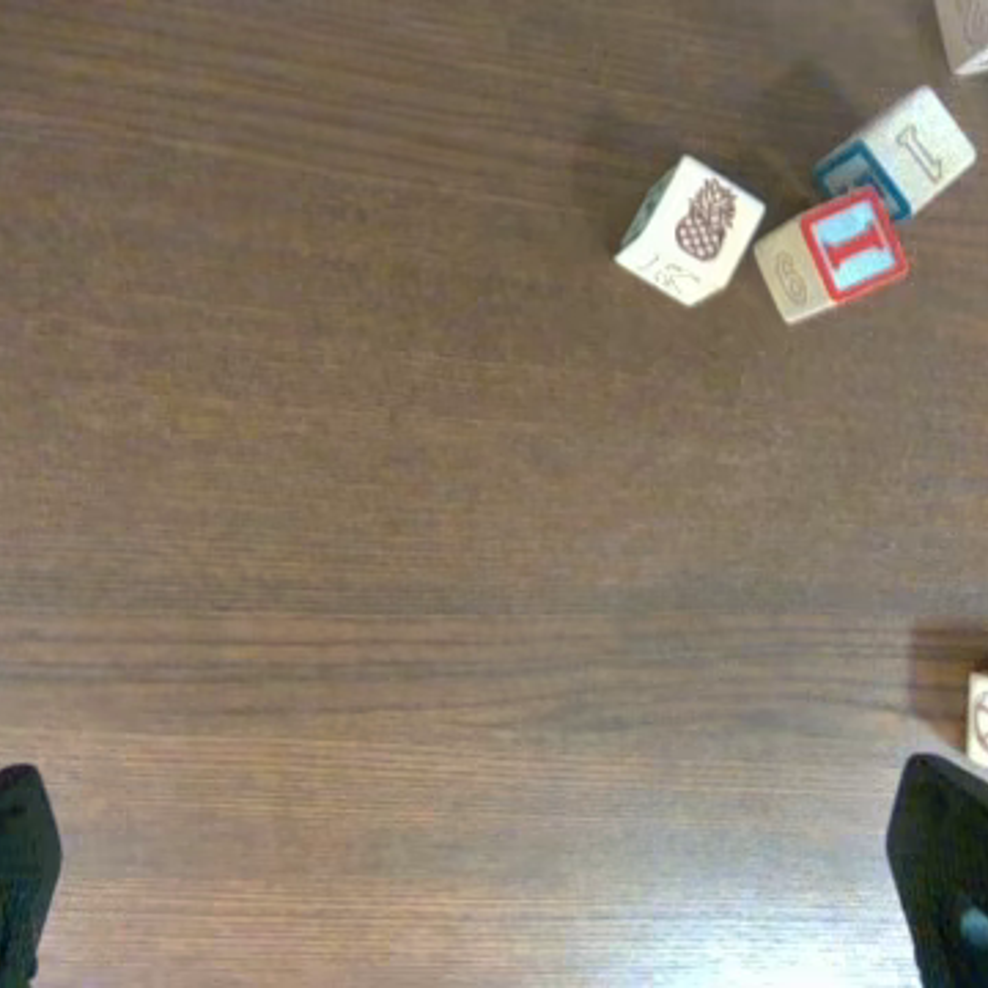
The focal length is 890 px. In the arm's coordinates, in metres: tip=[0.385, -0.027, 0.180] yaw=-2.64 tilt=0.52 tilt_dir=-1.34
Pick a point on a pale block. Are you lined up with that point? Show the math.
Pale block: pixel (701, 215)
Spot straight below the gripper: (386, 630)
Error right in the image ~ 0.092 m
Error up in the image ~ 0.129 m
Image right, in the arm's axes = (cos(yaw), sin(yaw)) = (cos(-2.64), sin(-2.64)) = (-0.877, -0.481)
Image up, in the arm's axes = (-sin(yaw), cos(yaw)) = (0.481, -0.877)
Move = error right * image right + error up * image up = 0.092 * (-0.877, -0.481) + 0.129 * (0.481, -0.877) = (-0.019, -0.157) m
New position = tip + move = (0.385, -0.027) + (-0.019, -0.157) = (0.366, -0.184) m
Distance to move = sqrt((-0.019)**2 + (-0.157)**2) = 0.158 m
Lined up (within 0.02 m)? 0.158 >= 0.02, so no
